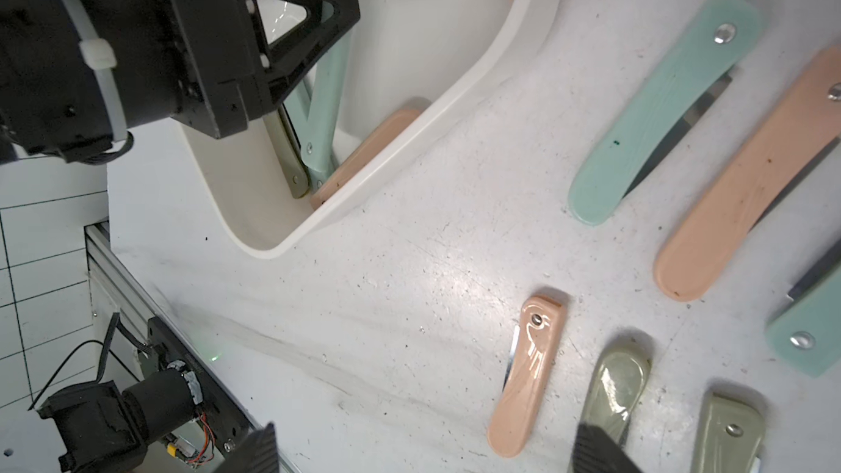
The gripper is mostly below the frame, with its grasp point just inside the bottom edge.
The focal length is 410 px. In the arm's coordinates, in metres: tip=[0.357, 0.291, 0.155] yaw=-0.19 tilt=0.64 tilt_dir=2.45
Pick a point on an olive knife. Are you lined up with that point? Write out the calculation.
Olive knife: at (285, 150)
Where the gripper would land if it went straight down: (572, 284)
Error right in the picture: about -0.202 m
Error up in the picture: about 0.060 m
Picture right, in the arm's axes = (cos(yaw), sin(yaw)) = (cos(-0.19), sin(-0.19)) = (0.982, -0.189)
Picture up, in the arm's axes = (-sin(yaw), cos(yaw)) = (0.189, 0.982)
Move = error right * picture right + error up * picture up = -0.202 * (0.982, -0.189) + 0.060 * (0.189, 0.982) = (-0.187, 0.097) m
New position = tip + move = (0.357, 0.291) + (-0.187, 0.097) = (0.170, 0.388) m
Length of the move = sqrt((-0.187)^2 + 0.097^2) = 0.211 m
Lined up (within 0.02 m)? 0.211 >= 0.02, so no
